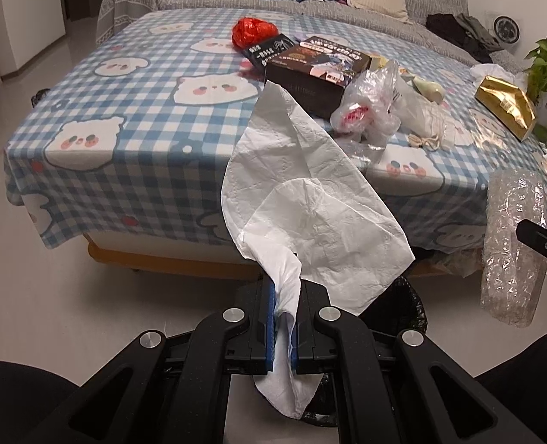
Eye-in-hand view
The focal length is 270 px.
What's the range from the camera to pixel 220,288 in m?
0.632 metres
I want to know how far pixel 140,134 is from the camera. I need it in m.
0.227 metres
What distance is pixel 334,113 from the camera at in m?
0.231 metres
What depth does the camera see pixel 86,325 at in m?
0.515 metres
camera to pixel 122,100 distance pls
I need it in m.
0.258 metres
